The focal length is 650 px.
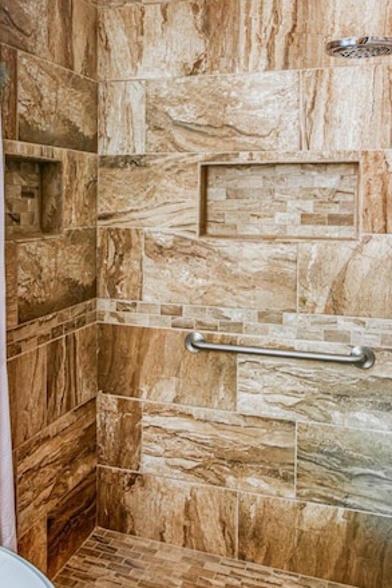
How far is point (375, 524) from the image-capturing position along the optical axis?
2279 millimetres

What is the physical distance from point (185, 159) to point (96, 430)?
1.06 meters

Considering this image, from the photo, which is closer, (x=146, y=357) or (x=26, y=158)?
(x=26, y=158)

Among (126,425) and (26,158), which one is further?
(126,425)

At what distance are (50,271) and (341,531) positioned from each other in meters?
1.24

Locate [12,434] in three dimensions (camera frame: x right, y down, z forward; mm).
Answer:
(-531, 399, 1924)

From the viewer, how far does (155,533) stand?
2.51 m

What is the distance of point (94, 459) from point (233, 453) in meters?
0.52

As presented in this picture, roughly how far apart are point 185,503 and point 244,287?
791 mm

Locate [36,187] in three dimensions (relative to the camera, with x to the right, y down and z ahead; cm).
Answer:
(-52, -34, 206)

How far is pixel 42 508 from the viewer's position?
6.99ft

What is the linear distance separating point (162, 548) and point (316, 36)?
1.83 metres

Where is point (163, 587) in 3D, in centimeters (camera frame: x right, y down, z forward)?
(-11, 90, 224)

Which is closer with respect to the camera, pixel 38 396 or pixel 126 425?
pixel 38 396

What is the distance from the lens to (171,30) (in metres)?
2.22

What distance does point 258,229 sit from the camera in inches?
91.4

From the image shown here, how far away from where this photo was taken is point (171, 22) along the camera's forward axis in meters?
2.21

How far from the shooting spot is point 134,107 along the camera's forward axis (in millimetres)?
2292

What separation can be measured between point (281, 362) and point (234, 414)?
9.8 inches

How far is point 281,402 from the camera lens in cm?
231

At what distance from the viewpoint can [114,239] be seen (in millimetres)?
2386
